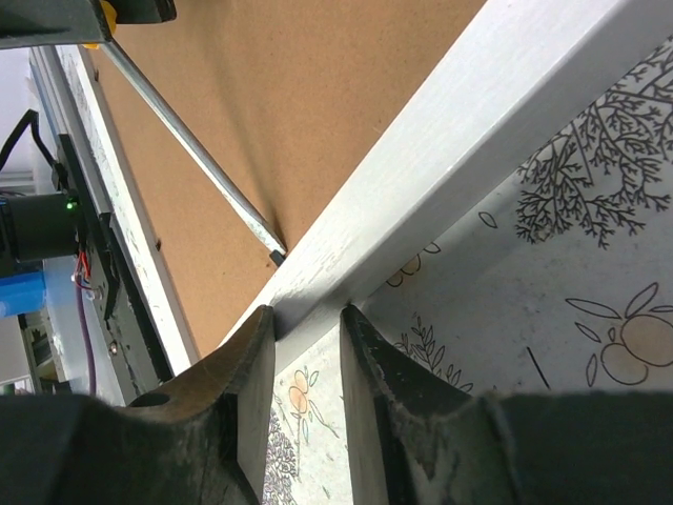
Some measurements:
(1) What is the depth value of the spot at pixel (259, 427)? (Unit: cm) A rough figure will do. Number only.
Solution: 10
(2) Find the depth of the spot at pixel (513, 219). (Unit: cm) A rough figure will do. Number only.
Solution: 11
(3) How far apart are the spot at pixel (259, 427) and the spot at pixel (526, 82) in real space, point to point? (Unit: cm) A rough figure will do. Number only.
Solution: 9
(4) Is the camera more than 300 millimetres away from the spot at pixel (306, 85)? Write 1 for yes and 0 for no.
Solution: 0
